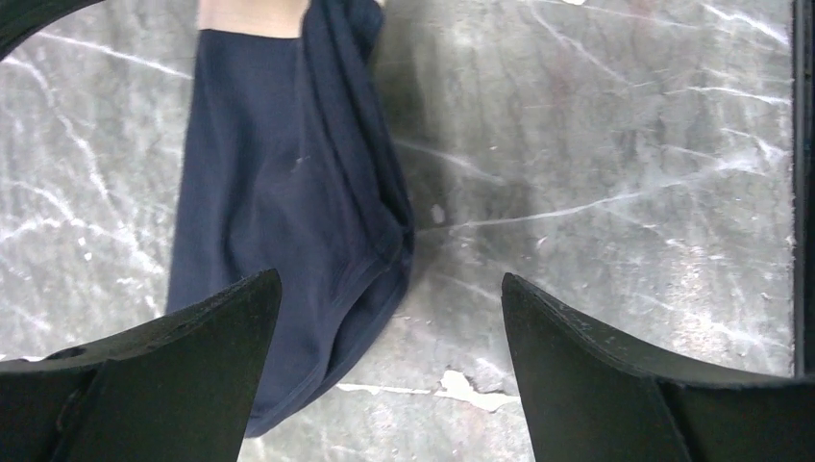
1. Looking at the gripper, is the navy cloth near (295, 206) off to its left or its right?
left
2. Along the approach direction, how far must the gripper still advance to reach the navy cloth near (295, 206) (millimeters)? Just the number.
55
